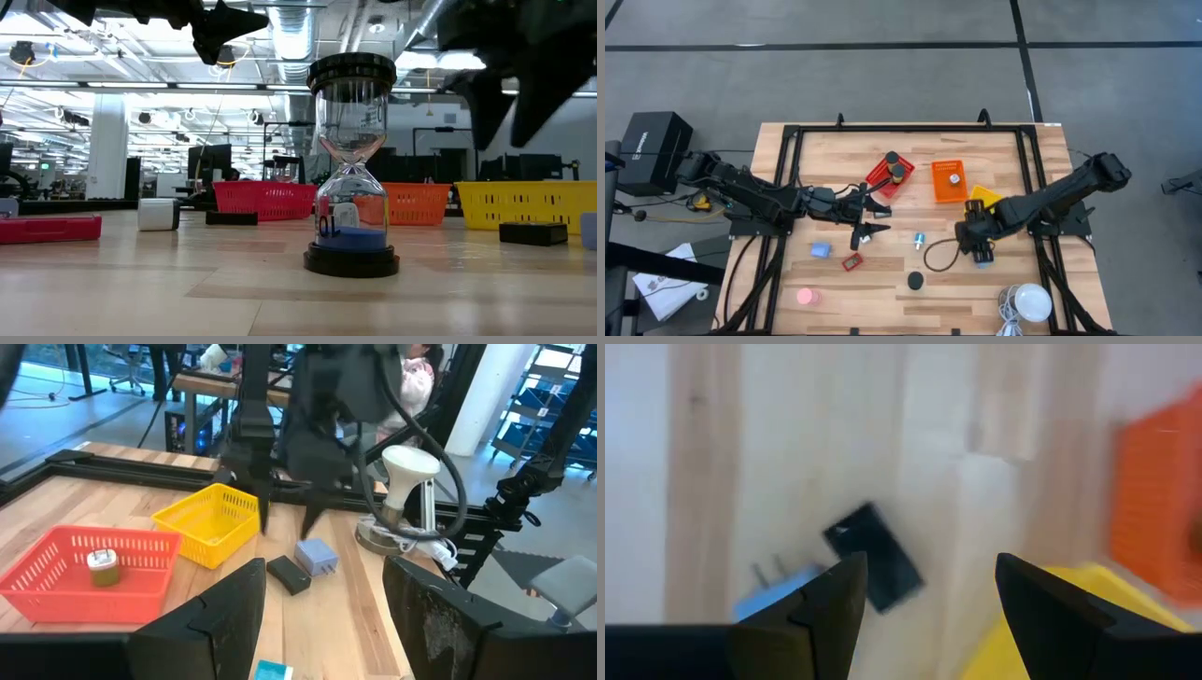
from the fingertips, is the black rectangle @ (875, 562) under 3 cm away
nope

